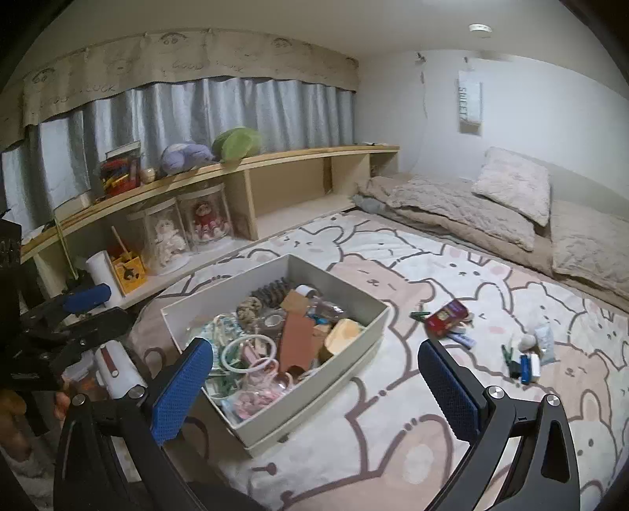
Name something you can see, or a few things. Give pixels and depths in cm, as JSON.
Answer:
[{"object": "bed", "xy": [413, 432], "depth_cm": 28.5}, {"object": "box", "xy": [275, 346], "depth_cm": 33.7}, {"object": "green clip", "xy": [419, 315], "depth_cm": 51.8}, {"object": "red pack", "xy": [446, 315], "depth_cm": 46.0}]

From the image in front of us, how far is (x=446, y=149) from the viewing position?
1088mm

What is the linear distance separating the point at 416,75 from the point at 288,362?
59.98 inches

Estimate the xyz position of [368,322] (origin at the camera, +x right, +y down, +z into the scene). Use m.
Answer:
(0.094, 0.095, 0.432)

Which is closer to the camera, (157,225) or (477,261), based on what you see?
(157,225)

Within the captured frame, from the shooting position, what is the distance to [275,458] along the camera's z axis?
267mm

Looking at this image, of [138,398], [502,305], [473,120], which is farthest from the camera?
[473,120]

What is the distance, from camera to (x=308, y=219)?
37.93 inches

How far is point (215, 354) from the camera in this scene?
34.5 centimetres

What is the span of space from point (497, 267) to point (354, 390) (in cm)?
65.7

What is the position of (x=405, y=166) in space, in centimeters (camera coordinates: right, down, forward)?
(54.3, -63.6, 131.4)

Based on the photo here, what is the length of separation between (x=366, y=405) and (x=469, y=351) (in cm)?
24.6

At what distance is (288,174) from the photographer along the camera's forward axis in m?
1.11

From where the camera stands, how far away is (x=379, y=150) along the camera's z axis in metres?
1.16

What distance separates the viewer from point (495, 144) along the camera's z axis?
2.854 feet

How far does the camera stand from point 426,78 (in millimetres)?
933

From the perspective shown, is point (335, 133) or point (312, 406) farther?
point (335, 133)

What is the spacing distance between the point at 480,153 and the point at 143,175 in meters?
1.44
